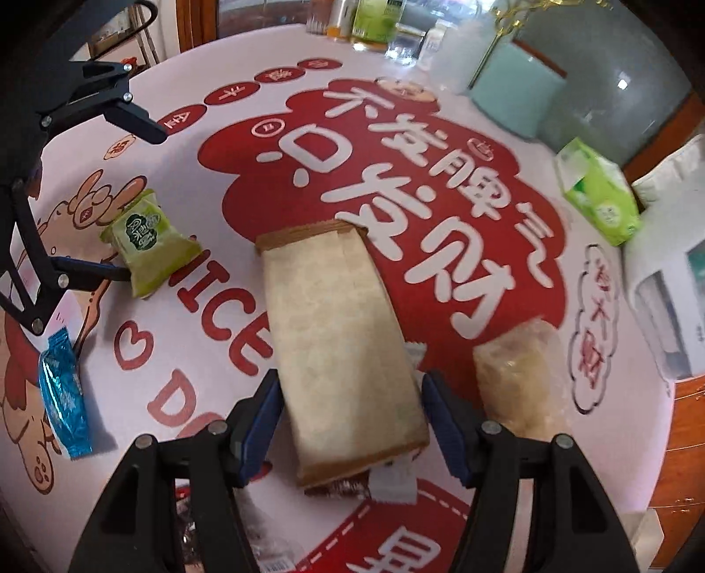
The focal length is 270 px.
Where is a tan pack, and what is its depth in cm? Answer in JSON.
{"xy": [334, 331], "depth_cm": 11.0}
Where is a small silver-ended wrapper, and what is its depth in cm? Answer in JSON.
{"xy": [391, 485], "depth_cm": 9.7}
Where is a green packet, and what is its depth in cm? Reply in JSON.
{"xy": [146, 240], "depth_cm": 11.3}
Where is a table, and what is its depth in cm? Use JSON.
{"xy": [573, 229], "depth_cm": 21.3}
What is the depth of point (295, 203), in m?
0.154
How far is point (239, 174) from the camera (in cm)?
15.5
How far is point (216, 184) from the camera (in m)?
0.149
